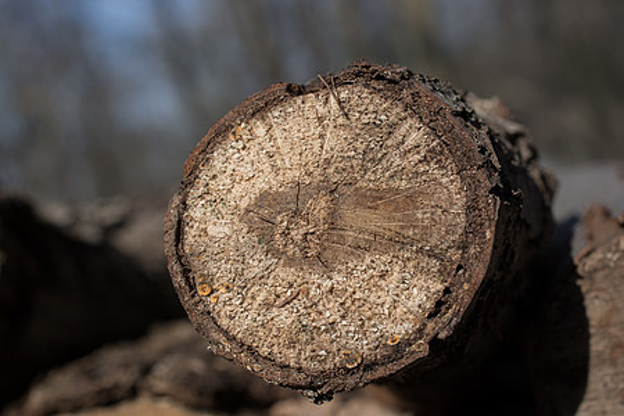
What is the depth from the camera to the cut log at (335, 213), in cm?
103.7
